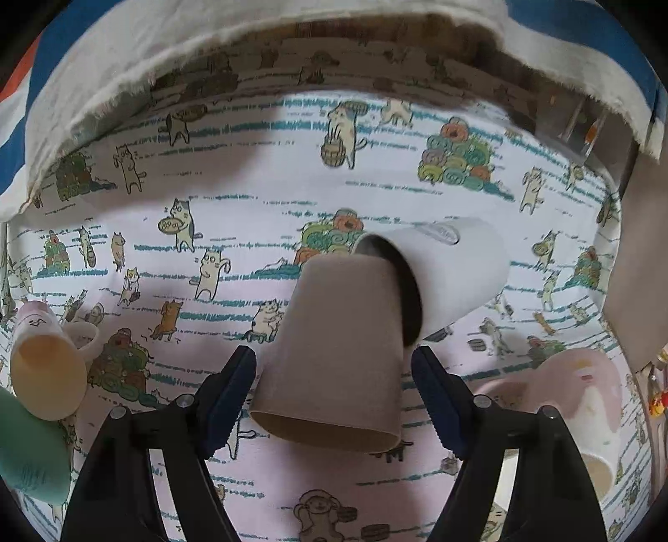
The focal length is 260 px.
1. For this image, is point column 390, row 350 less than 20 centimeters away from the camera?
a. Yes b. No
a. Yes
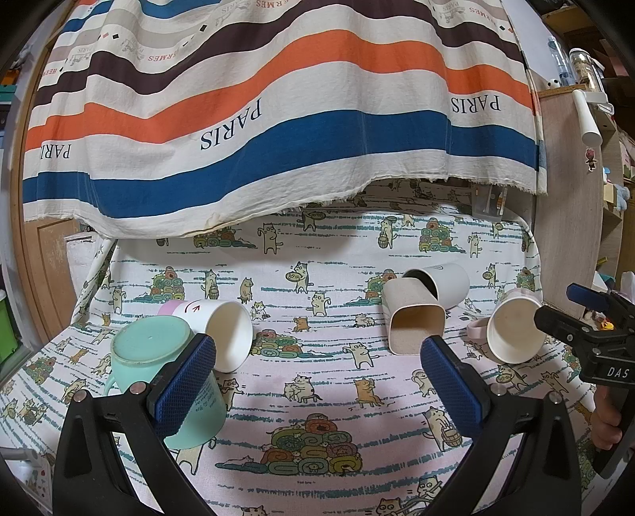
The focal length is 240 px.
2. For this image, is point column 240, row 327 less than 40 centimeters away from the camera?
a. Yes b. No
a. Yes
